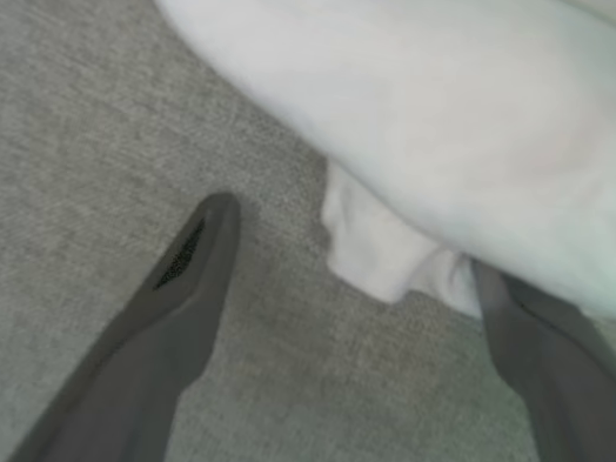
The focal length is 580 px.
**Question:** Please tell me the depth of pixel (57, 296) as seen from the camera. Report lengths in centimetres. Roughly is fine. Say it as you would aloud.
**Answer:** ten centimetres

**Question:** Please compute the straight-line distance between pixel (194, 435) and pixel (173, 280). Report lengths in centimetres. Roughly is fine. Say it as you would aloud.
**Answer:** four centimetres

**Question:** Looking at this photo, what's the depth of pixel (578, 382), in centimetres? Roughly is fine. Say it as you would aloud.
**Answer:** seven centimetres

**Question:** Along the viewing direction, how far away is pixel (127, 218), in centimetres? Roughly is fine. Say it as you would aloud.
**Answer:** ten centimetres

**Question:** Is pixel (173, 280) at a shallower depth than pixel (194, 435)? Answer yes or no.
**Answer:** yes

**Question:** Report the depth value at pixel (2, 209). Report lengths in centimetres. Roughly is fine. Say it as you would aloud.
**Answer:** ten centimetres

